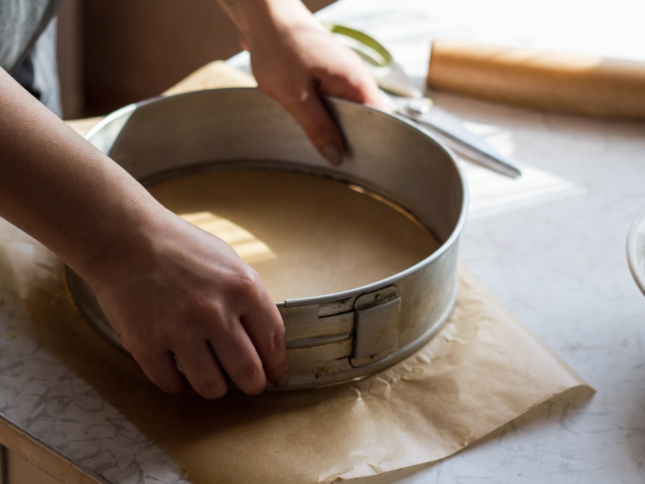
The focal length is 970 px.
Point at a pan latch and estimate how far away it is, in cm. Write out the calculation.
Pixel: (375, 326)
Opposite edges: (364, 365), (387, 286)
Apparent size = sqrt((387 - 364)^2 + (365 - 286)^2) = 82 px
True size: about 4.5 cm
Depth = focal length * true size / apparent size = 970 * 4.5 / 82 = 53.2 cm
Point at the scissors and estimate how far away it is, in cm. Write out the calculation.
Pixel: (419, 103)
Opposite edges: (326, 23), (516, 177)
Apparent size = sqrt((516 - 326)^2 + (177 - 23)^2) = 245 px
True size: about 18.8 cm
Depth = focal length * true size / apparent size = 970 * 18.8 / 245 = 74.4 cm
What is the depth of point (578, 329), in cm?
58.9
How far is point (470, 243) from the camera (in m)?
0.658
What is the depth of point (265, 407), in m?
0.529
